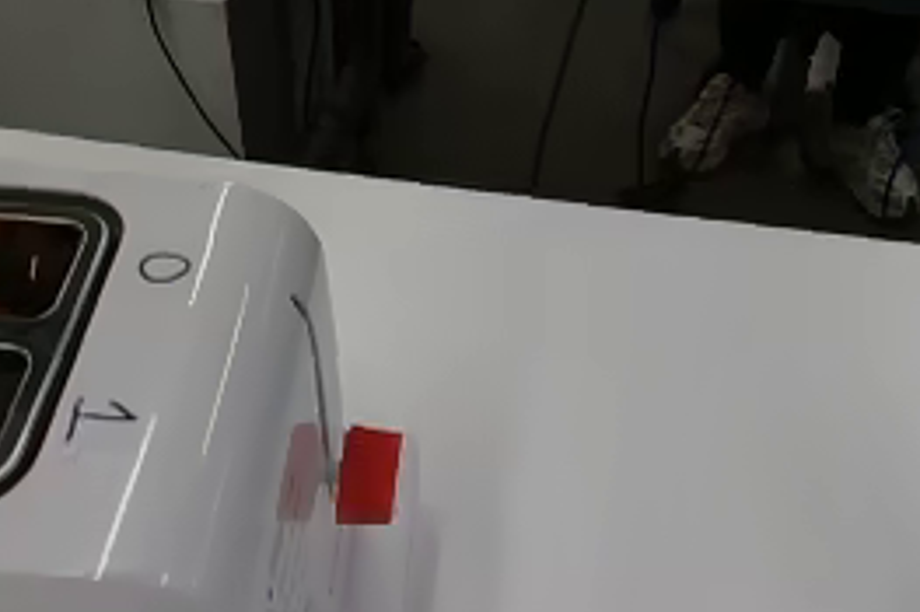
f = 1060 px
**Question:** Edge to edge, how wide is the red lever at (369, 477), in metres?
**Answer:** 0.017 m

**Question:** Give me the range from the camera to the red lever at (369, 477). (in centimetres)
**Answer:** 30.6 cm

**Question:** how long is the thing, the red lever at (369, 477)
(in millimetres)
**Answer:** 27 mm

